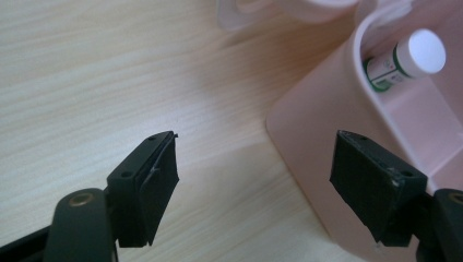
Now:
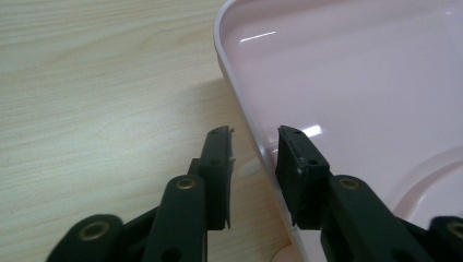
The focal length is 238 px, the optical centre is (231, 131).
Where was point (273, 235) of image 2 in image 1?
[264, 94]
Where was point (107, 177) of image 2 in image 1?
[98, 51]
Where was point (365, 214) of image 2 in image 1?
on the gripper
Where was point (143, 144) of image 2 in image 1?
[127, 22]
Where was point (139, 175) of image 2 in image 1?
[127, 48]
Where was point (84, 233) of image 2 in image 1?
on the gripper
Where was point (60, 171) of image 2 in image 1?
[53, 49]
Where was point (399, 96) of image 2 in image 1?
out of view
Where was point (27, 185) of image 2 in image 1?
[24, 61]
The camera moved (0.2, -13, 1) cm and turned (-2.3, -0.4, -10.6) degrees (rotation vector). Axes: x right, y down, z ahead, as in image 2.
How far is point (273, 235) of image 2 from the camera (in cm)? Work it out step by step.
In image 1: (264, 94)
Lens distortion: small
With the camera's turn undone = (264, 94) rotated by (2.3, 0.4, 10.6) degrees = (273, 91)
Parallax in y = 91 - 235 = -144 px
Pixels from centre = 91 - 131 = -40 px
Depth = (focal length * move down - pixels from centre * move ahead) / parallax = (238 * (-13) - (-40) * 1) / (-144) = (-3094 - (-40)) / (-144) = -3054 / (-144) = 21.2 cm
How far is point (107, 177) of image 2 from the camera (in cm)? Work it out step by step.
In image 1: (98, 51)
Lens distortion: small
With the camera's turn undone = (98, 51) rotated by (2.3, 0.4, 10.6) degrees = (116, 17)
Parallax in y = 17 - 177 = -160 px
Pixels from centre = 17 - 131 = -114 px
Depth = (focal length * move down - pixels from centre * move ahead) / parallax = (238 * (-13) - (-114) * 1) / (-160) = (-3094 - (-114)) / (-160) = -2980 / (-160) = 18.6 cm
